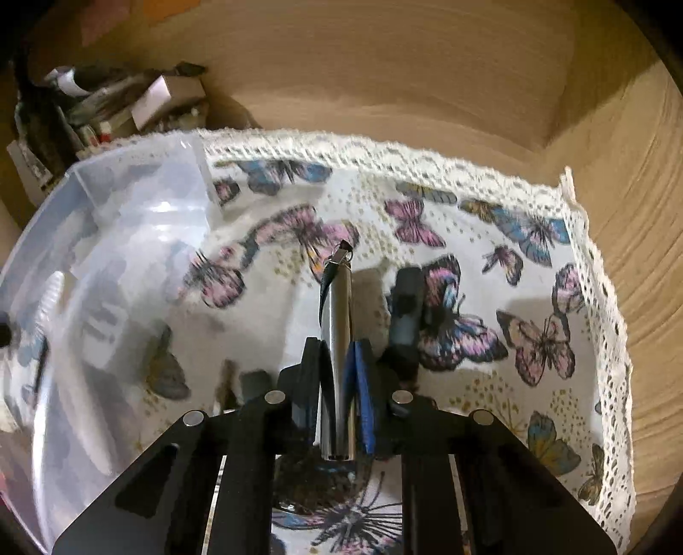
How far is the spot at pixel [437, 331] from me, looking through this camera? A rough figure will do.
0.14 metres
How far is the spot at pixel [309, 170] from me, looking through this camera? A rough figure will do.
0.22 metres
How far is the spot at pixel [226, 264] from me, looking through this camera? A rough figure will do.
0.17 metres
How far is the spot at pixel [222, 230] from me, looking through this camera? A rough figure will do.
0.18 metres
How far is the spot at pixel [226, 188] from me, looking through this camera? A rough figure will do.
0.21 metres
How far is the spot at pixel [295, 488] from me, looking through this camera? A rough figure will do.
0.09 metres
